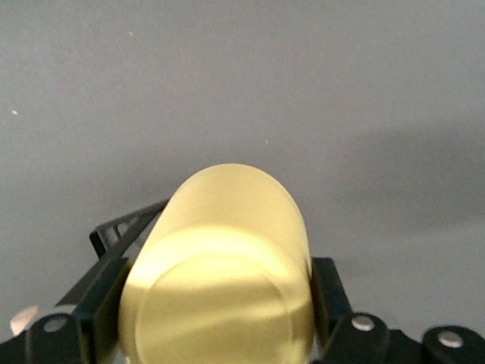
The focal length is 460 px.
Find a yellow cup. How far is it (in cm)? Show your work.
Location: (217, 302)
Edges: (125, 285), (310, 285)
Size in the image = 310 − 125 = 185 px
Physical size ≈ 5.5 cm
Distance = focal length × physical size ÷ size in the image = 460 × 5.5 ÷ 185 = 13.7 cm
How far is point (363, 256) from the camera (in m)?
0.368
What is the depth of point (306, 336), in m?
0.133
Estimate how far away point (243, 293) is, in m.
0.131
